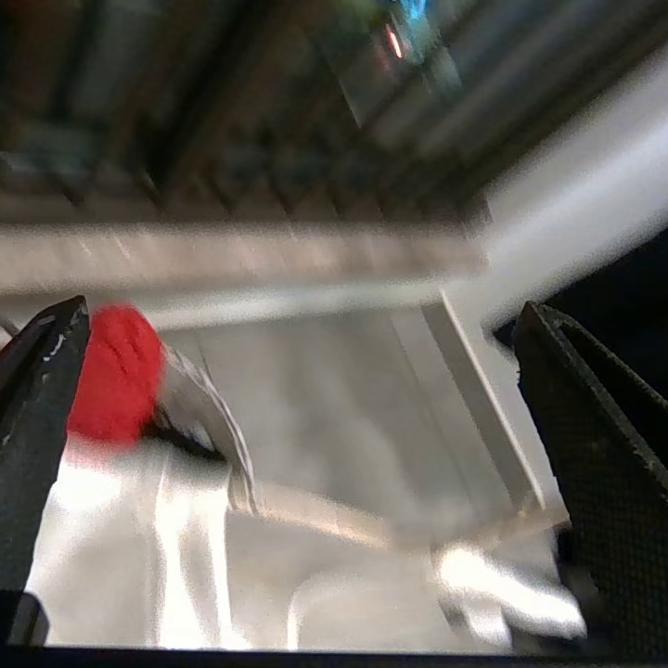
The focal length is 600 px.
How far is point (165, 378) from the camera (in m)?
0.83
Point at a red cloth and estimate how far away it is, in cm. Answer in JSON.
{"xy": [111, 414], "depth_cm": 70.4}
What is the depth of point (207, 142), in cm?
82.5
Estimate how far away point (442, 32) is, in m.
0.81
